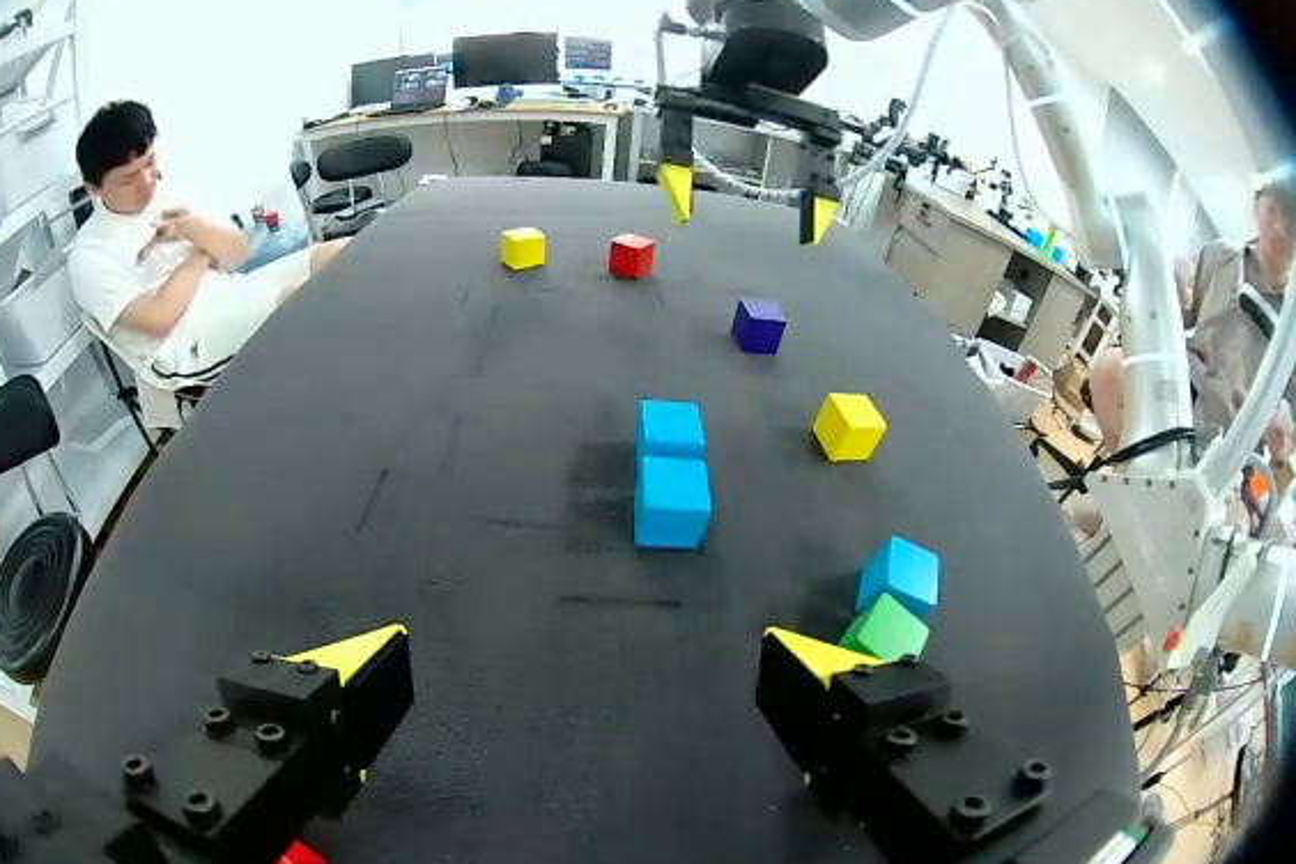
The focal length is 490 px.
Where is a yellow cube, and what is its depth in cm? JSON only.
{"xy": [849, 426], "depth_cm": 24.7}
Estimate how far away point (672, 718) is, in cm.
16.7
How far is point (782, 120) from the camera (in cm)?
25.2
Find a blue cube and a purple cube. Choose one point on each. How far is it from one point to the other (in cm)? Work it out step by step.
Blue cube: at (669, 511), depth ~ 20.3 cm
Purple cube: at (757, 315), depth ~ 32.0 cm
Gap in the image plane ~ 15.2 cm
Depth gap = 32.0 - 20.3 = 11.7 cm
Straight-line distance = sqrt(gap in the image plane**2 + depth gap**2) = sqrt(15.2**2 + 11.7**2) = 19.2 cm
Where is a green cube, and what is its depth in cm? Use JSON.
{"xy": [885, 630], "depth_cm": 16.1}
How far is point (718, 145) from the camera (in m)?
2.257
